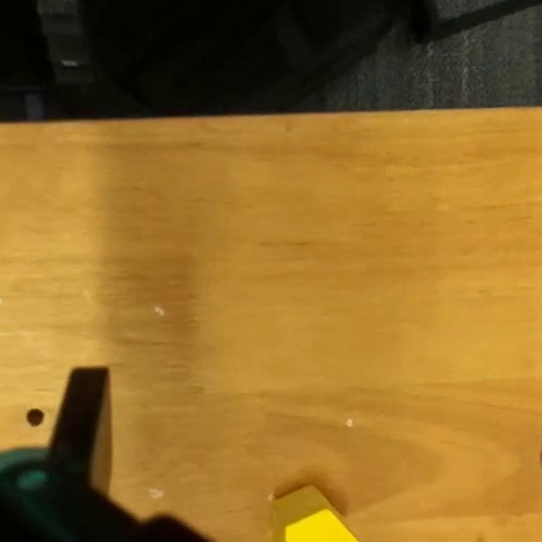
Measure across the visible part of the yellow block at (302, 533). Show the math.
Real size ≈ 3.7 cm
Endpoints: (274, 538), (347, 527)
Apparent size = √((347 − 274)² + (538 − 527)²) = 74 px
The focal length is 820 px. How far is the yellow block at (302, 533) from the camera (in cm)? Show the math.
Depth = focal length × real size / apparent size = 820 × 3.7 / 74 = 41.0 cm
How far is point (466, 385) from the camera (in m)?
0.440
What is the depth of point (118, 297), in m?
0.425
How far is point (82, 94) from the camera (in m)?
1.058
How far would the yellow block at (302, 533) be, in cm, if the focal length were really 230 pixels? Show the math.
Depth = focal length × real size / apparent size = 230 × 3.7 / 74 = 11.5 cm
